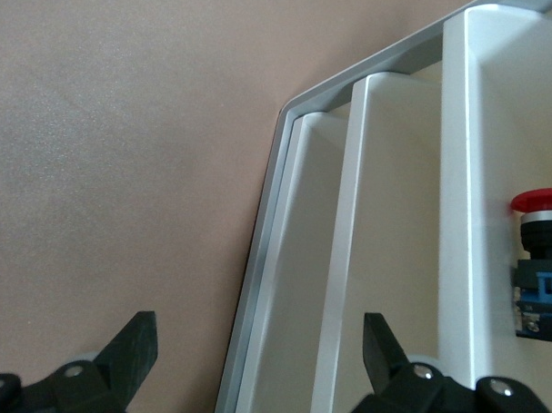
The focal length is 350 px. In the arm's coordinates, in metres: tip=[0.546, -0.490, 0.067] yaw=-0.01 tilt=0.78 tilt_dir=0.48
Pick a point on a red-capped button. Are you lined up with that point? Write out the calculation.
Red-capped button: at (544, 249)
Spot straight below the gripper: (187, 322)
Gap right in the image ≈ 0.110 m
Gap up in the image ≈ 0.037 m
Image right, in the arm's axes = (cos(yaw), sin(yaw)) = (cos(-0.01), sin(-0.01)) = (1.000, -0.010)
Image up, in the arm's axes = (-sin(yaw), cos(yaw)) = (0.010, 1.000)
Move = gap right × image right + gap up × image up = 0.110 × (1.000, -0.010) + 0.037 × (0.010, 1.000) = (0.110, 0.036) m
New position = tip + move = (0.546, -0.490) + (0.110, 0.036) = (0.656, -0.454) m
Length of the move = √(0.110² + 0.036²) = 0.116 m
Lined up (within 0.02 m)? 0.116 ≥ 0.02, so no
